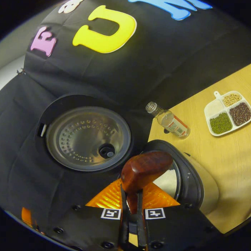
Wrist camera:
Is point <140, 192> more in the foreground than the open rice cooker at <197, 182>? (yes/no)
yes
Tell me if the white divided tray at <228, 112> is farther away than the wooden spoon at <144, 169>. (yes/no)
yes
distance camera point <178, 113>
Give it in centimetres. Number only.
54.1
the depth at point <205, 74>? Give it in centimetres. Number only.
40.7
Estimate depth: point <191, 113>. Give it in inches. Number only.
17.8
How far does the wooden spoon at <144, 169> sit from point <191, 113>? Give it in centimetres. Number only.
48.7
